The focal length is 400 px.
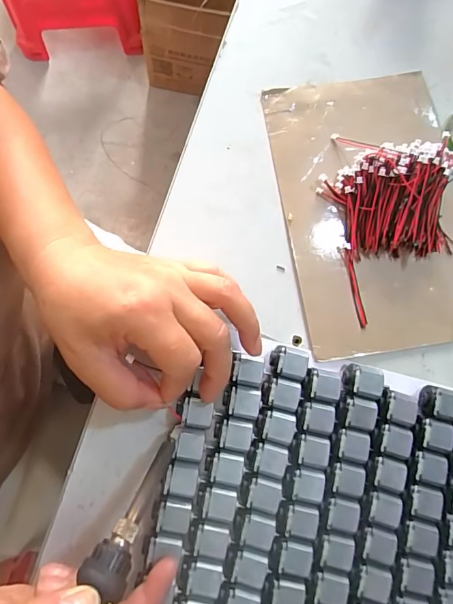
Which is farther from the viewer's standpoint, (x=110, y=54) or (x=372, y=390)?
(x=110, y=54)

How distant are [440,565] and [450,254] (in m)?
0.195

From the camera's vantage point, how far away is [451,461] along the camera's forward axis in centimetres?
27.1

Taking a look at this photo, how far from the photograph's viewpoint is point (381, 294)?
292 mm

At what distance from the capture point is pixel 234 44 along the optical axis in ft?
1.002

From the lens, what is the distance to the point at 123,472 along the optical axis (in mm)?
268

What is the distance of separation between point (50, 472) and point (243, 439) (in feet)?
0.920

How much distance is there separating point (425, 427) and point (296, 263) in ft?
0.428

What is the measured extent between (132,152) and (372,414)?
102.1cm

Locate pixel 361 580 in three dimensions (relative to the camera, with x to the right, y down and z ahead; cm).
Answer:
(7.7, 15.8, 25.6)

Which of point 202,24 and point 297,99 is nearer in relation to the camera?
point 297,99

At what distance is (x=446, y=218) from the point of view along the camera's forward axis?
0.997ft

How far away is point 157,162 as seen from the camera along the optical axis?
1080 mm

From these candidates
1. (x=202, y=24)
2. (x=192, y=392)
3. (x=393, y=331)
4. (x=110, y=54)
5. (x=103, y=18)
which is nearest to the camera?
(x=192, y=392)

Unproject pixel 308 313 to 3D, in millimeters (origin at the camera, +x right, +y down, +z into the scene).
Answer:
(57, 6, 288)

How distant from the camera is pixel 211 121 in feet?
0.974

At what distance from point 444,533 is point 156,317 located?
8.54 inches

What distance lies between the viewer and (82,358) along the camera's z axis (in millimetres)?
221

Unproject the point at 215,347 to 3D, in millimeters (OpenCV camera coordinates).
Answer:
(-7, 25, 231)

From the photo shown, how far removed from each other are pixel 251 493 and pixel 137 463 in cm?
7.4

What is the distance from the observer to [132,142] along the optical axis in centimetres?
108.3

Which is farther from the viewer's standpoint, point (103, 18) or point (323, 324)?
point (103, 18)

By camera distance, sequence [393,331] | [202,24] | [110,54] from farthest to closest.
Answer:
1. [110,54]
2. [202,24]
3. [393,331]
